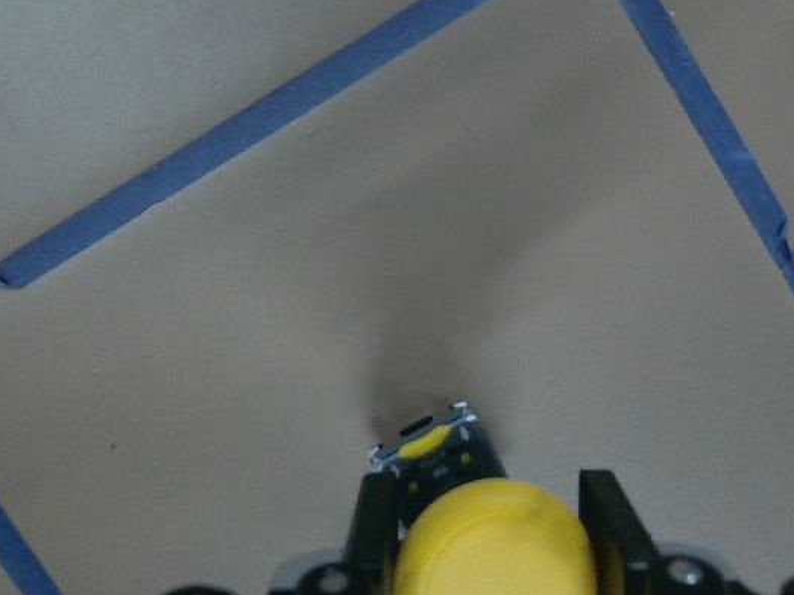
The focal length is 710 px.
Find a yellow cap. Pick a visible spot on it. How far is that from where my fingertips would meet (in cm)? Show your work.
Where the fingertips would meet: pixel (488, 517), depth ≈ 16.0 cm
Yellow cap: pixel (495, 553), depth ≈ 13.7 cm
Forward = object depth - fingertip depth = 13.7 - 16.0 = -2.3 cm
Right of the fingertips ≈ 0.0 cm
Down from the fingertips ≈ -0.1 cm
Straight-line distance = sqrt(forward^2 + right^2 + down^2) = sqrt((-2.3)^2 + 0.0^2 + (-0.1)^2) = 2.3 cm
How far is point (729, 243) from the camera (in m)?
0.21
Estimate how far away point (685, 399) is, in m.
0.21
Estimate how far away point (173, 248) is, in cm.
20.7
